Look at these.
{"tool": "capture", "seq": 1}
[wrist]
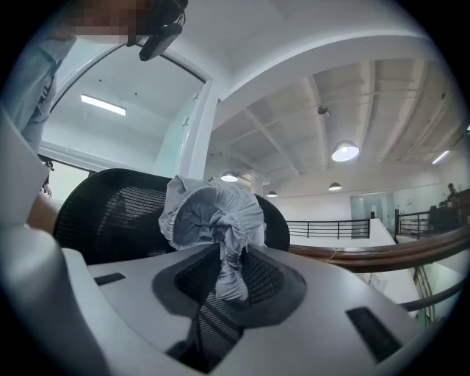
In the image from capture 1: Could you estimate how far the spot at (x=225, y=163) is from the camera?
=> 4.49 meters
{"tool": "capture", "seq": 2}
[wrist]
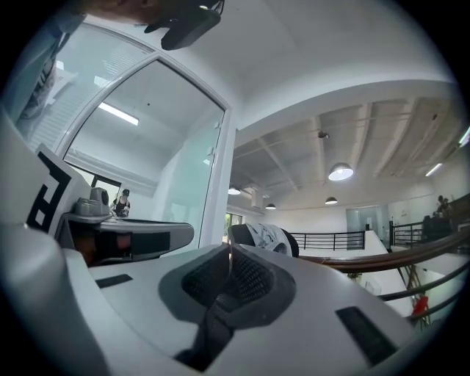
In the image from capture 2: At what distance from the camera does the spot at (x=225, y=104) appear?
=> 1.05 meters
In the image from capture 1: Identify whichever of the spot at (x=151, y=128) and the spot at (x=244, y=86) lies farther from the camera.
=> the spot at (x=151, y=128)
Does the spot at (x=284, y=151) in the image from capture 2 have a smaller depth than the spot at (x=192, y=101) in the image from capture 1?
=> no
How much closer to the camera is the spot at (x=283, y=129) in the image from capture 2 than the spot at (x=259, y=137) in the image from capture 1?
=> 0.61 meters
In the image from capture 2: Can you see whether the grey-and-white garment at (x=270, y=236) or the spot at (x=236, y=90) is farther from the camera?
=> the spot at (x=236, y=90)
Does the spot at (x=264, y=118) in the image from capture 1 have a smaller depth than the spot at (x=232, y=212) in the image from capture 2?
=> yes
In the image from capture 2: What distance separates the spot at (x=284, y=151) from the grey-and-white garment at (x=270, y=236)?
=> 3.60 meters
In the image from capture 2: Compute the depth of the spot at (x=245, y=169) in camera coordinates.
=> 4.47 meters
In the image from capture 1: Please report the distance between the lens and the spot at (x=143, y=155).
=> 2.62 meters
